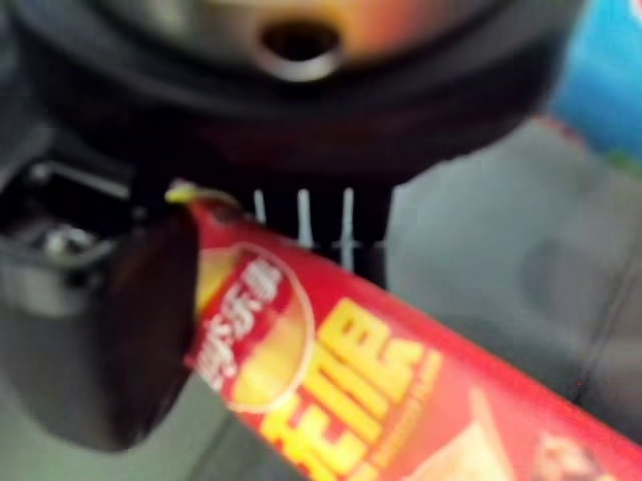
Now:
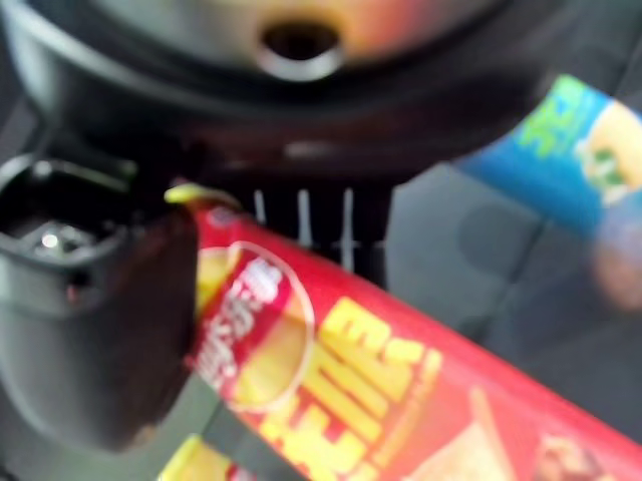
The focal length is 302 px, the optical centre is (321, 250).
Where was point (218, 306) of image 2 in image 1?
moved
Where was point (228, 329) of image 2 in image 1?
moved
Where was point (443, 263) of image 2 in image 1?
[489, 297]
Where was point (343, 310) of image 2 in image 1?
moved
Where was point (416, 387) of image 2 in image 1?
moved
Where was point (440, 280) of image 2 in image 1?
[485, 321]
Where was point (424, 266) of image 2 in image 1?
[463, 299]
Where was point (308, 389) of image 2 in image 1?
moved
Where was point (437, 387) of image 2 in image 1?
moved
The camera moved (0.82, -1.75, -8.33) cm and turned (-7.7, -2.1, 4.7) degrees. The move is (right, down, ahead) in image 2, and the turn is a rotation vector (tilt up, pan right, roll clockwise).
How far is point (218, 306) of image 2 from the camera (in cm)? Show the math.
In image 1: it moved, so can't triangulate
Depth by eye ~ 7.8 cm
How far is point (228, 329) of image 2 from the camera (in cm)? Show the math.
In image 1: it moved, so can't triangulate
Depth by eye ~ 7.8 cm
